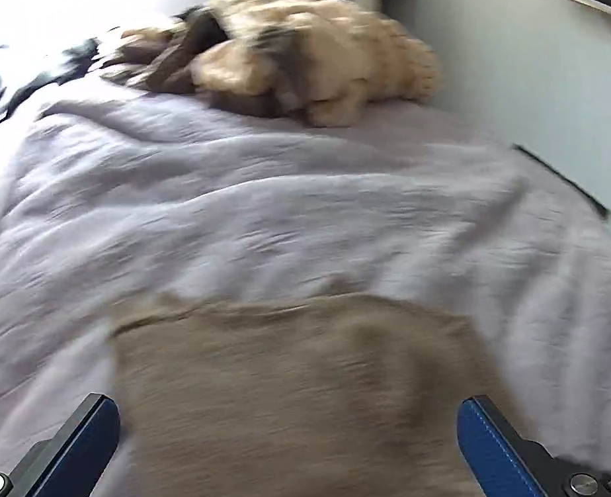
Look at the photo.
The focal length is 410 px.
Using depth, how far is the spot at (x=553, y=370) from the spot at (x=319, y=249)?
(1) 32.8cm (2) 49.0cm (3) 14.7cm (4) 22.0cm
(4) 22.0cm

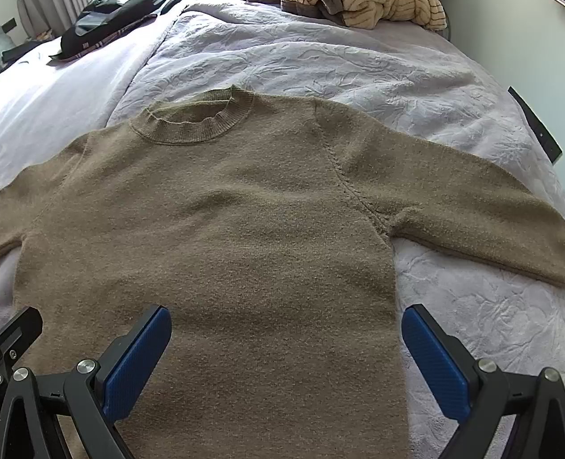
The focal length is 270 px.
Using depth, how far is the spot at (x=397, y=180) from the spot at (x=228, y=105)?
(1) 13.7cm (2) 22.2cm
(2) 22.2cm

